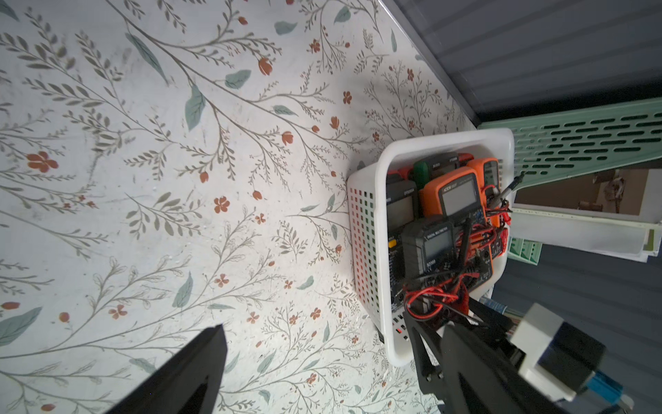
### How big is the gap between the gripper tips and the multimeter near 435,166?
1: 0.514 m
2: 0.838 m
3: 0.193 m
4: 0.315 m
4

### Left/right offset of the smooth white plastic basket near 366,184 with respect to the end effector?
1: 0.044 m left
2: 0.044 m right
2

